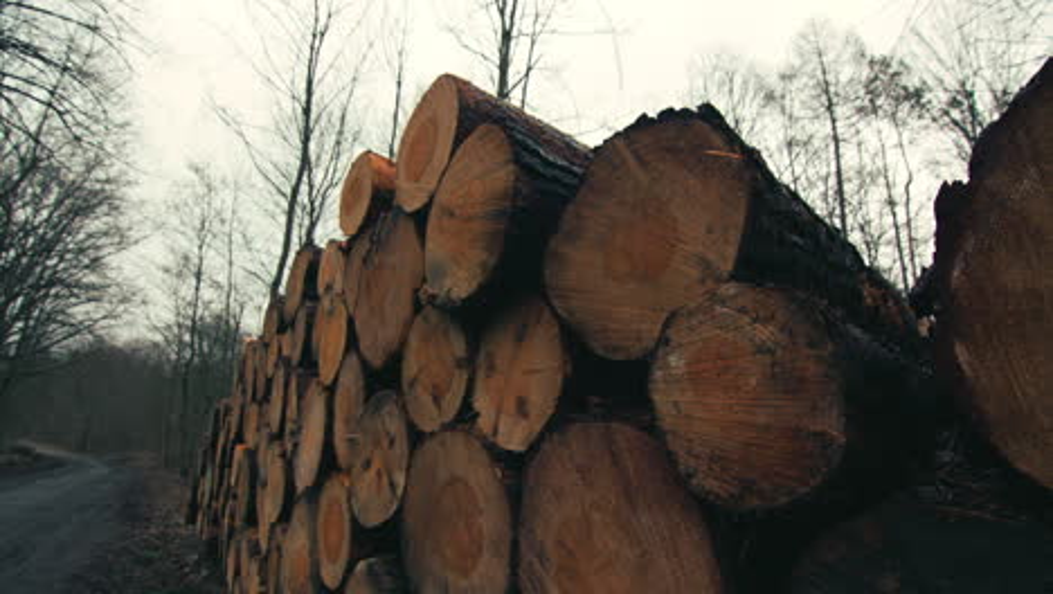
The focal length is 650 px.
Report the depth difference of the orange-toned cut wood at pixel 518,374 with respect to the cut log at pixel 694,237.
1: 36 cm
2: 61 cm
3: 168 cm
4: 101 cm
1

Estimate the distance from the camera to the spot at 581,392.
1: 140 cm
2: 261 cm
1

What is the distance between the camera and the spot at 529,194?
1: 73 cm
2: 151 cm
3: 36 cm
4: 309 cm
2

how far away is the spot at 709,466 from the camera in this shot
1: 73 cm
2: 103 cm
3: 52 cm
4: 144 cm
2

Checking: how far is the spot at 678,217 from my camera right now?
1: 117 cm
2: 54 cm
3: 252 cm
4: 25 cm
1

